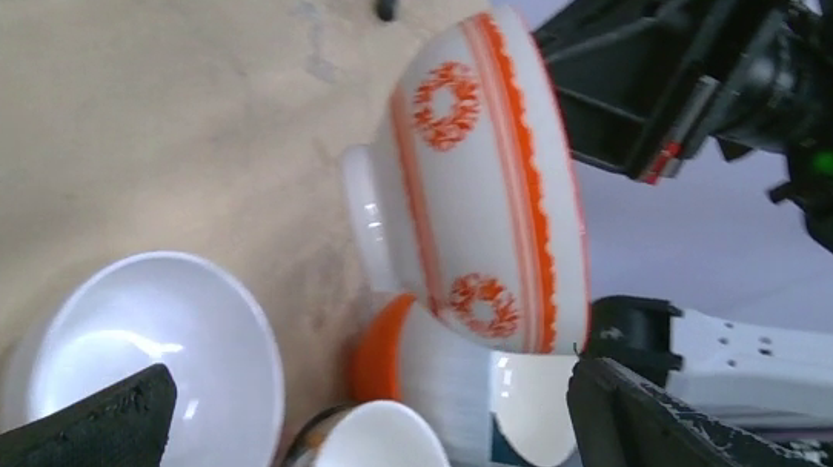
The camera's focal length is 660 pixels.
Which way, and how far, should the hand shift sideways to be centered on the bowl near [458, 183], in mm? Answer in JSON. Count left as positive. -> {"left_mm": -19}
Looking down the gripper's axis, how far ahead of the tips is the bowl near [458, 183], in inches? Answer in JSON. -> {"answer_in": 2.0}
